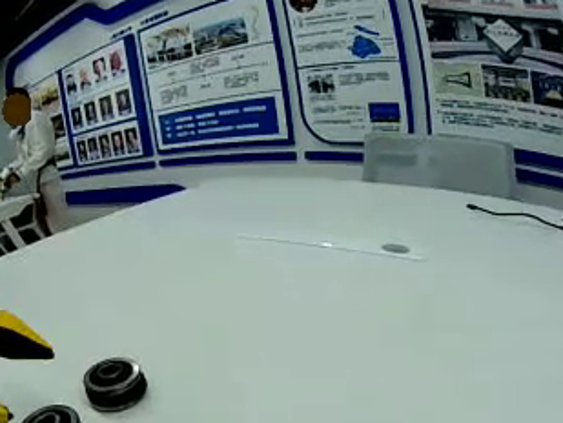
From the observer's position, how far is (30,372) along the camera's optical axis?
0.248 meters

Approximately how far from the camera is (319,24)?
210.0 cm

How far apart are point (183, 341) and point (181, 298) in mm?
95

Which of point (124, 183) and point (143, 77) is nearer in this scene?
point (143, 77)

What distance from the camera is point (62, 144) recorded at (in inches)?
131.93

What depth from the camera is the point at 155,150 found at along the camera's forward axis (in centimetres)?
287.4

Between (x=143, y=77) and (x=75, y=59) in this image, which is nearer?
(x=143, y=77)

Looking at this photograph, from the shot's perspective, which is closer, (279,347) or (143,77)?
(279,347)

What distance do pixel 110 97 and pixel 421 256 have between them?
3.079 meters

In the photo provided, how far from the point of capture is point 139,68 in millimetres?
2732

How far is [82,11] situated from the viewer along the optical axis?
2804 mm

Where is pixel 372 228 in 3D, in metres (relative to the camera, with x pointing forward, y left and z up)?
(0.617, -0.148, -0.022)

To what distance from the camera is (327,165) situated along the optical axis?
233.8 centimetres

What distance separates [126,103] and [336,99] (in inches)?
66.32

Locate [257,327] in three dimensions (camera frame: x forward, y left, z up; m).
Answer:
(0.322, 0.019, -0.099)

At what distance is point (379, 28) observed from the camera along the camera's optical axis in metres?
1.962

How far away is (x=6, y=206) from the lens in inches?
65.86

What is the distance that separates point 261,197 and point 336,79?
1498 millimetres

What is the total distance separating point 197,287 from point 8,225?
5.992 ft

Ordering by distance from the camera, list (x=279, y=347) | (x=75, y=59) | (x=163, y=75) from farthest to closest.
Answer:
(x=75, y=59) > (x=163, y=75) > (x=279, y=347)

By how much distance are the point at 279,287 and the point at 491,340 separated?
0.225 meters

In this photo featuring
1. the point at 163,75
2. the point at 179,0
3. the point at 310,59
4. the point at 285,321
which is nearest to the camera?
the point at 285,321

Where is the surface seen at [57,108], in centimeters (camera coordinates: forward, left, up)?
(325.4, 207.3, 113.2)
